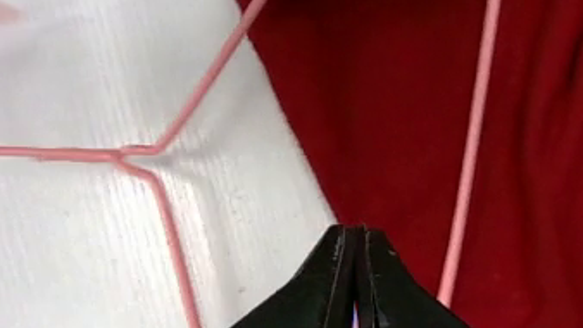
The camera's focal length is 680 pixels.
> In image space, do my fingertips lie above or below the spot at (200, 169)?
Below.
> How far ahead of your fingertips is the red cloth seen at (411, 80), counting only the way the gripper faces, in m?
0.107 m.
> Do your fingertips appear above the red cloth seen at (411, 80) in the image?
No.
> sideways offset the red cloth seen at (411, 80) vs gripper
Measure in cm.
Right 2.1 cm.
